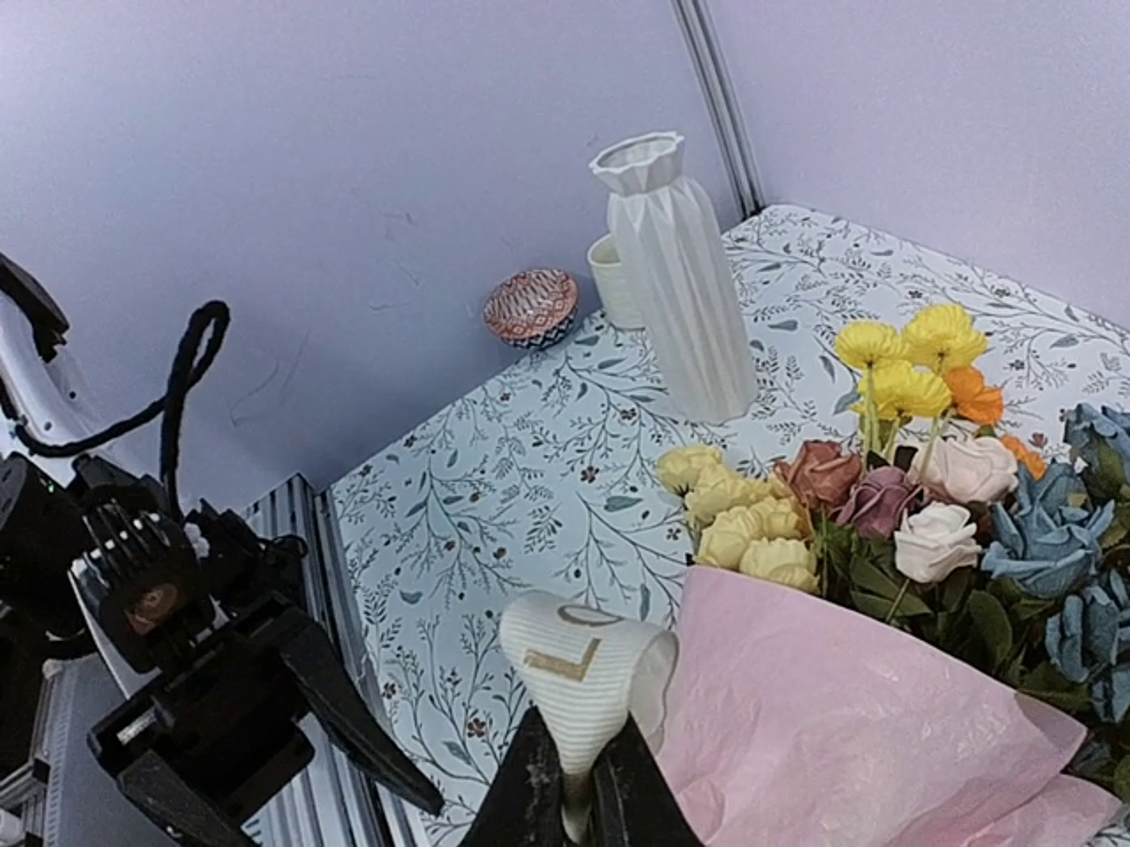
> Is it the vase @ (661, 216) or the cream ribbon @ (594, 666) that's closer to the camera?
The cream ribbon
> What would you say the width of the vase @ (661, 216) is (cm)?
7 cm
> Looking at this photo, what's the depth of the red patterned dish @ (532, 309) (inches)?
28 in
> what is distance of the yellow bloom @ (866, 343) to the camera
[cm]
35 cm
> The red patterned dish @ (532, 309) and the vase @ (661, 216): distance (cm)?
33 cm
